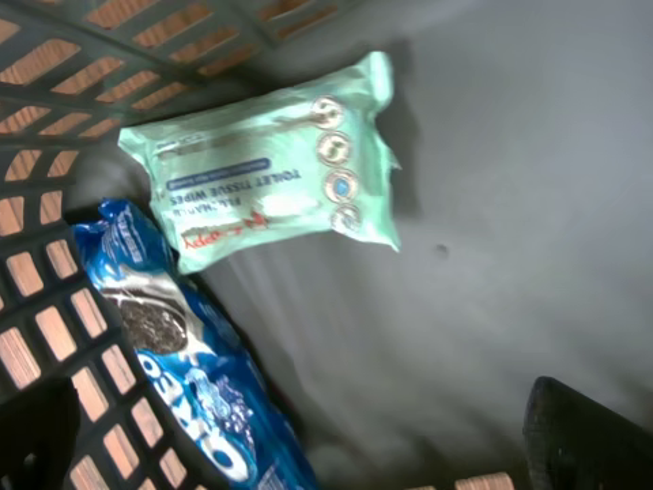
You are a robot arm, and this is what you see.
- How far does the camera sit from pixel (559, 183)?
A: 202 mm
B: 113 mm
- A: 202 mm
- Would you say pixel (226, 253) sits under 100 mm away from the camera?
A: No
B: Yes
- A: No
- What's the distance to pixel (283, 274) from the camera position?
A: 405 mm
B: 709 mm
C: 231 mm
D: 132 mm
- C: 231 mm
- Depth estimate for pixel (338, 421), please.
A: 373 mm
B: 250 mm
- B: 250 mm
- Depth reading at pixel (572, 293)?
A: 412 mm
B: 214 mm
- B: 214 mm
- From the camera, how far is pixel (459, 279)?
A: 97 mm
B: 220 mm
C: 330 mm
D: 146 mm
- B: 220 mm
